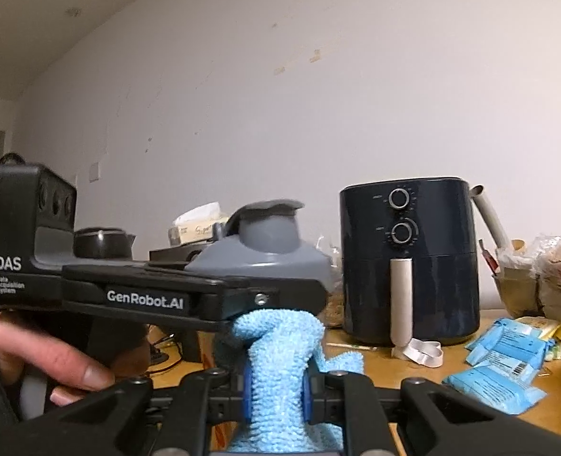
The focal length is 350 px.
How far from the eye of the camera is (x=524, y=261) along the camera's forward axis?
0.566m

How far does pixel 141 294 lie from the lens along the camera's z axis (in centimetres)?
13.4

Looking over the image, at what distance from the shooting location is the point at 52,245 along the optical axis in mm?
172

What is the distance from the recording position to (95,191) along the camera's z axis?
163.8 cm

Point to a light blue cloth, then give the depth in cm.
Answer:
[276,363], 10.5 cm

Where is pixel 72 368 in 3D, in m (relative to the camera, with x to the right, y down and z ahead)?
(-0.114, 0.073, 0.157)

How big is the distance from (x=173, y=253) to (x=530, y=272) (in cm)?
70.3

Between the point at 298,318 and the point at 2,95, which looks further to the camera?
the point at 2,95

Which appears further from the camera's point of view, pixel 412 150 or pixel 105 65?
pixel 105 65

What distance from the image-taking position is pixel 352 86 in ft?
3.527

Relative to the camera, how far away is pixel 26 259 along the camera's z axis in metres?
0.143

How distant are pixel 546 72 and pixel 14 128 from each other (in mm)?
3368

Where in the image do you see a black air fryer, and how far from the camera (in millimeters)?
[409, 258], 519 millimeters

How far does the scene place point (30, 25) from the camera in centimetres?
153.1

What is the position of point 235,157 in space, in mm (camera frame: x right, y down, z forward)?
(-161, -259, 1262)

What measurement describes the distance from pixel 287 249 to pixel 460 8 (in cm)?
120.6

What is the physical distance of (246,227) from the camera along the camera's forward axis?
0.663 ft

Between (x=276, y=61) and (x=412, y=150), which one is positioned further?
(x=276, y=61)

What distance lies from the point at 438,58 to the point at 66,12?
6.611 feet
